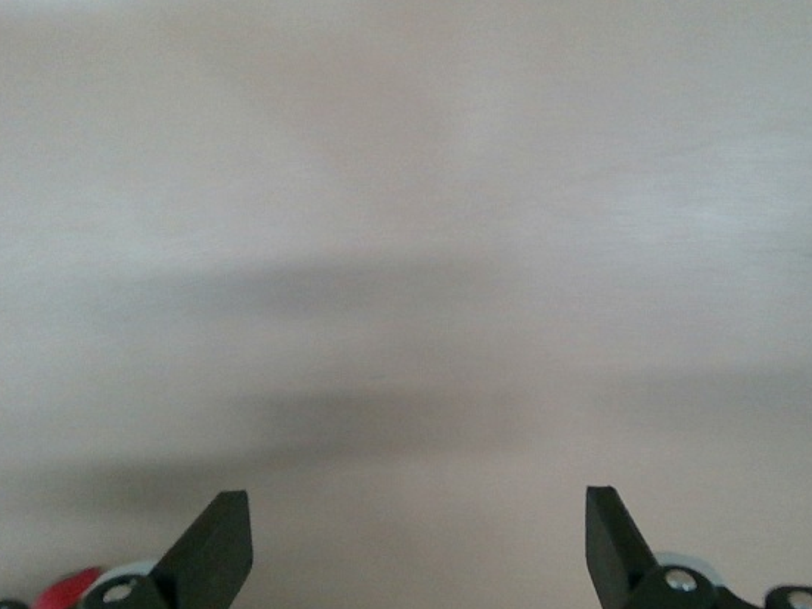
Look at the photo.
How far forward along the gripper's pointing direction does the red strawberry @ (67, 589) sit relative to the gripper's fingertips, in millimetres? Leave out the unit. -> 161
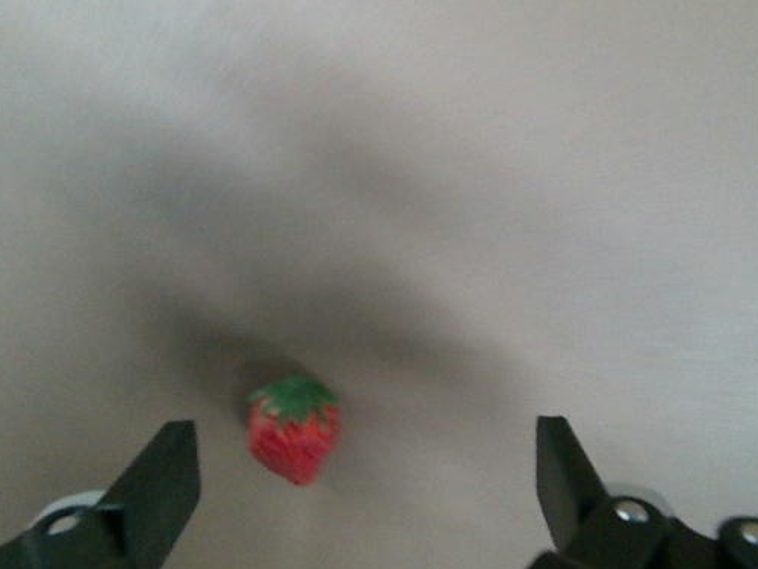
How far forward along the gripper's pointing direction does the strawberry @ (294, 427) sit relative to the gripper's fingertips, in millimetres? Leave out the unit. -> 39
